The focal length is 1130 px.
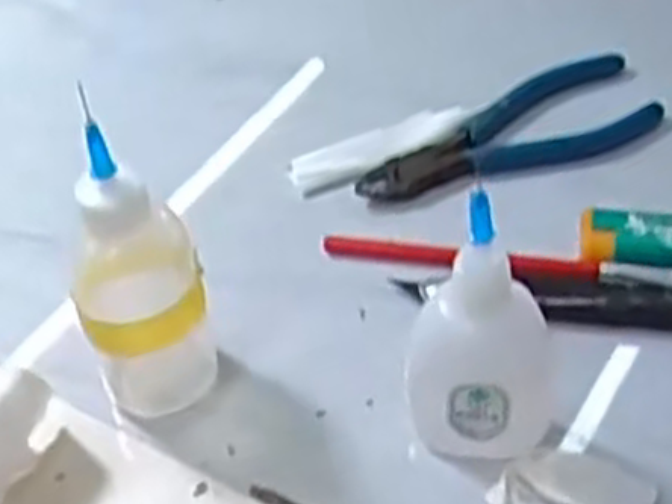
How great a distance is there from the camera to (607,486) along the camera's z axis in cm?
33.1

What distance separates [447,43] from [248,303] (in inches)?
6.31

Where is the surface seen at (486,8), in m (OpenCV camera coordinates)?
(0.069, -0.113, 0.514)

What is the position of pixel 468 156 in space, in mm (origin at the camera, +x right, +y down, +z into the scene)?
(51, -37, 434)

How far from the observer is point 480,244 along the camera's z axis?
0.966 ft

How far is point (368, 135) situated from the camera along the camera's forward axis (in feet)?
1.48

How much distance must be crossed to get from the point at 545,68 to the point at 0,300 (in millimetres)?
232

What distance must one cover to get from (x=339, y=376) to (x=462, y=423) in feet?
0.19

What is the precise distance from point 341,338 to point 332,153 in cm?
8.7

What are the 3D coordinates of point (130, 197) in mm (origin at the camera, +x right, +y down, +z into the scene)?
(-57, -15, 322)

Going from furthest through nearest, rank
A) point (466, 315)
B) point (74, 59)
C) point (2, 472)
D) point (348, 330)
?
point (74, 59) → point (348, 330) → point (2, 472) → point (466, 315)

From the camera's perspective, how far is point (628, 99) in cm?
45.3

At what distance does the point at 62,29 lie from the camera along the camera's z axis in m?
0.52

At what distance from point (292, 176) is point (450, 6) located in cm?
13.5

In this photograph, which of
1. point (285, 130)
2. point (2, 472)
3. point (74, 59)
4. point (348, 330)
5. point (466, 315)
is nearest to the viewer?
point (466, 315)

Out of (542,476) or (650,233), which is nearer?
(542,476)

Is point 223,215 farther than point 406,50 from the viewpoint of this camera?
No

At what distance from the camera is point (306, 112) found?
1.520ft

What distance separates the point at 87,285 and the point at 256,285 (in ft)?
0.28

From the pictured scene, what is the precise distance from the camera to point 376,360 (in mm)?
381

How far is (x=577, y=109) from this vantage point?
456mm

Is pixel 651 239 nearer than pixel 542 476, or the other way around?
pixel 542 476

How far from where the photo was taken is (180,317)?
353mm
